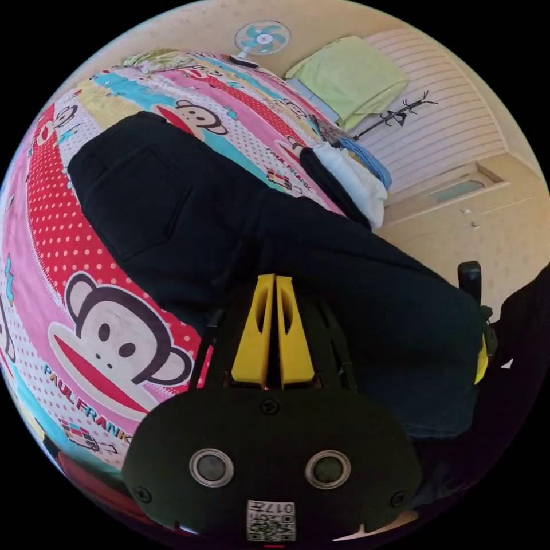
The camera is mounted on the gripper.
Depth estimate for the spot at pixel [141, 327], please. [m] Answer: 0.141 meters.
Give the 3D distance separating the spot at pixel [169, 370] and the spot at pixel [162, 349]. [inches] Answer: 1.1 inches.
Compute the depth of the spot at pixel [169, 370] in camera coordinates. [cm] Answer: 14.9 centimeters.
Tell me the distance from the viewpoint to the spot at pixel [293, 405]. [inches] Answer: 1.8 inches.
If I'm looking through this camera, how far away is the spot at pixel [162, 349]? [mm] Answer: 150 millimeters.
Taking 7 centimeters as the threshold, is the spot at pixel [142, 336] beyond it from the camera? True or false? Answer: True.
